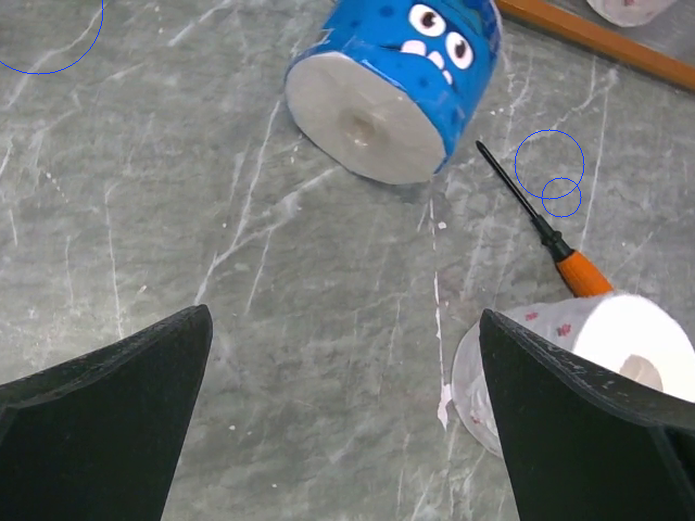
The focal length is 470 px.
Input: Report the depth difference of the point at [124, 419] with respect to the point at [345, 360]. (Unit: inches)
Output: -8.7 inches
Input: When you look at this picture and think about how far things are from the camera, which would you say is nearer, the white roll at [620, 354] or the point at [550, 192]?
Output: the white roll at [620, 354]
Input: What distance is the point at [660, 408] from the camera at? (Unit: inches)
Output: 2.8 inches
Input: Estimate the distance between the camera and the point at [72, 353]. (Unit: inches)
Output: 10.3 inches
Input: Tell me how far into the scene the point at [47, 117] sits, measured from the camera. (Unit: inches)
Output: 11.0 inches
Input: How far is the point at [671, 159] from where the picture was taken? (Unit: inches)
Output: 19.2 inches
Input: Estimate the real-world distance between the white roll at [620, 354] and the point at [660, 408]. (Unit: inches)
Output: 8.4 inches
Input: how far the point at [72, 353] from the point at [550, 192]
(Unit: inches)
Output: 15.1 inches
